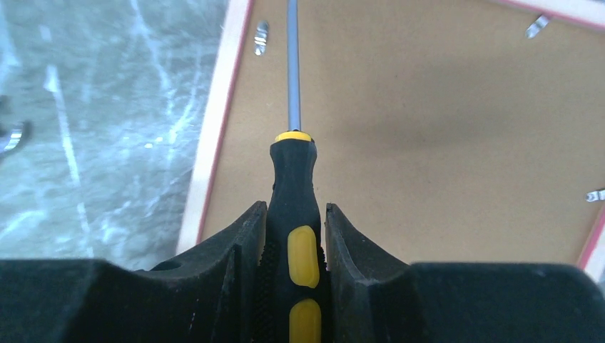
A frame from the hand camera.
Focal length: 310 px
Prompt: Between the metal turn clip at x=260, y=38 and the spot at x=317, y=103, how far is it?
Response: Approx. 6.7 centimeters.

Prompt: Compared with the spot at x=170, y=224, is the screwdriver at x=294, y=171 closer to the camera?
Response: Yes.

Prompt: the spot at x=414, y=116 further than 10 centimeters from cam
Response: Yes.

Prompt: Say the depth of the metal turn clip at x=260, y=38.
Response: Approx. 24.1 centimeters.

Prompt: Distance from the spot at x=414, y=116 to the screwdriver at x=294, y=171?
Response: Approx. 15.7 centimeters.

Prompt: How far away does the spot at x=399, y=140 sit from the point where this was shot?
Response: Approx. 25.0 centimeters.

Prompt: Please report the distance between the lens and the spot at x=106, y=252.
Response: Approx. 27.4 centimeters.

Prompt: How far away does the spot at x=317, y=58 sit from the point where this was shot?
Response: Approx. 24.2 centimeters.

